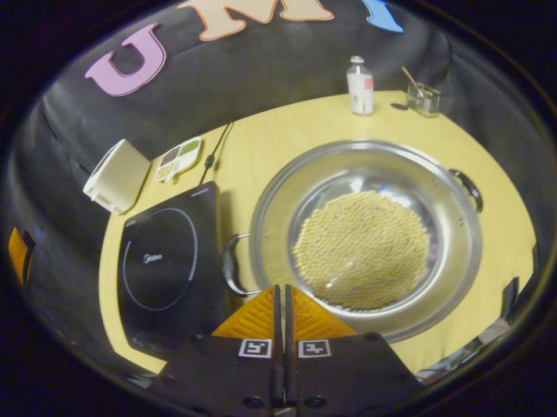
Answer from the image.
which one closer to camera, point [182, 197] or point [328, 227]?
Point [328, 227].

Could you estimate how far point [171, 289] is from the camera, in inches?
About 8 inches.

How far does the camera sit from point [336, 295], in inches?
About 8 inches.

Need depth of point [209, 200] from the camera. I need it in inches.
About 11 inches.

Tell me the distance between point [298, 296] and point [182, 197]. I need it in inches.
About 11 inches.

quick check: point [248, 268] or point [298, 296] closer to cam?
Point [298, 296].

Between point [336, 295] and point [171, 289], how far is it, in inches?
About 9 inches.

